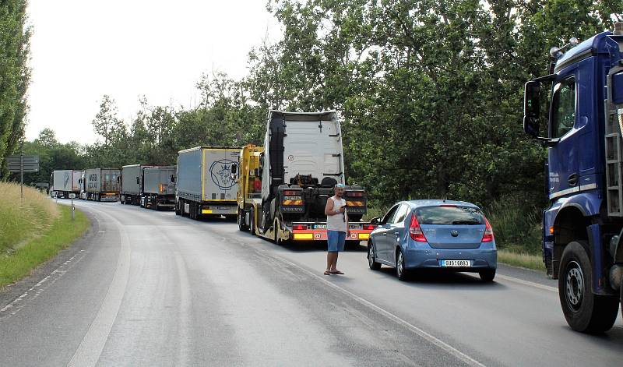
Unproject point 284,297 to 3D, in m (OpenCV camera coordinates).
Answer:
(-0.41, 1.74, 11.35)

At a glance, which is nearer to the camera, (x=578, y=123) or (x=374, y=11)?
(x=578, y=123)

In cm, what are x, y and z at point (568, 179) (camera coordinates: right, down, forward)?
(307, -5, 882)

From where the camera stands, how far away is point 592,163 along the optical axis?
8.19 m

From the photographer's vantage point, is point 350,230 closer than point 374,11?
Yes

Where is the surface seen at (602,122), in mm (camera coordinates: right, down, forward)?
(3204, -669, 8156)

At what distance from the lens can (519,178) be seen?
2086 centimetres

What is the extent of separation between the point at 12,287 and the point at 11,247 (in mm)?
6851

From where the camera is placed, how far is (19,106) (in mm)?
39438

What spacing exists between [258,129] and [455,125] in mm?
22178

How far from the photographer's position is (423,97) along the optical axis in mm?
22328

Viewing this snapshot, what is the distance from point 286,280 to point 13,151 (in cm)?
3166

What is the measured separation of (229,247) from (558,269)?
13.7 meters

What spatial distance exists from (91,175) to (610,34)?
250 ft

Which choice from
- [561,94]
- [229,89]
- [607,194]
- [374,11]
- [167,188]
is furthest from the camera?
[229,89]

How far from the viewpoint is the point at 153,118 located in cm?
7888

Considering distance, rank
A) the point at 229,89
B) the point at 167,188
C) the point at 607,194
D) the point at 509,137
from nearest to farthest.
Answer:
the point at 607,194
the point at 509,137
the point at 167,188
the point at 229,89

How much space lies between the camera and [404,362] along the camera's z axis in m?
6.87

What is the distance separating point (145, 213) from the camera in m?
48.5

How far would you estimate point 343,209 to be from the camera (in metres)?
14.9

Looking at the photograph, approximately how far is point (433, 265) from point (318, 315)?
12.8 ft

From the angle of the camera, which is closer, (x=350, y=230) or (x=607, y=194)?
(x=607, y=194)

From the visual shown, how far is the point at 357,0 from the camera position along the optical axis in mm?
43156
